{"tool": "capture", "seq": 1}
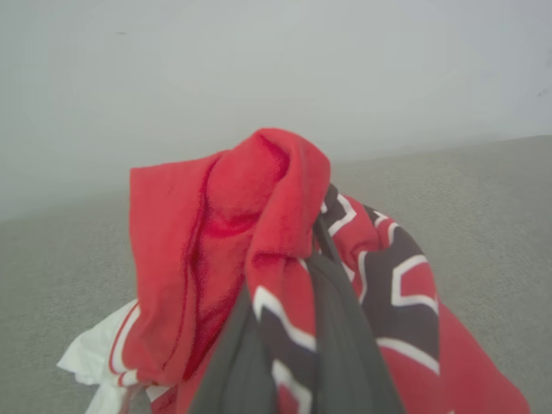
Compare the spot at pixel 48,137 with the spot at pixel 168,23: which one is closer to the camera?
Closer: the spot at pixel 168,23
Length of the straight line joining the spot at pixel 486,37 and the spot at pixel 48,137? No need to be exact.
That's roughly 74 centimeters.
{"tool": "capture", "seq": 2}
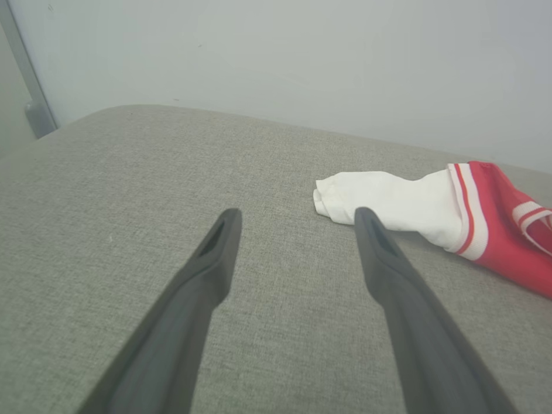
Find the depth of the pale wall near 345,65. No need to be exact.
46 centimeters from the camera.
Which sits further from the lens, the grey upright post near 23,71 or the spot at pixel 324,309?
The grey upright post near 23,71 is further.
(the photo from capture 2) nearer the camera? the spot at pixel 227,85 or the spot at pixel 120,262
The spot at pixel 120,262 is closer to the camera.
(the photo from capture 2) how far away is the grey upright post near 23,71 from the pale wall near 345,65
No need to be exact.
About 66 centimeters.
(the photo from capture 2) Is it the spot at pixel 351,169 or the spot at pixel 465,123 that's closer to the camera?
The spot at pixel 351,169 is the nearer one.
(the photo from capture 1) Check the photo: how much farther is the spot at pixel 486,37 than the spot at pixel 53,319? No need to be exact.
I'd say 20 centimeters.
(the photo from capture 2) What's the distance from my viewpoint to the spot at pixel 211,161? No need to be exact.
Approximately 29 centimeters.
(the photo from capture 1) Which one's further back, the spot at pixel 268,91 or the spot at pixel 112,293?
the spot at pixel 268,91
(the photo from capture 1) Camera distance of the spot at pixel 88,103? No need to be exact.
Approximately 43 centimeters.
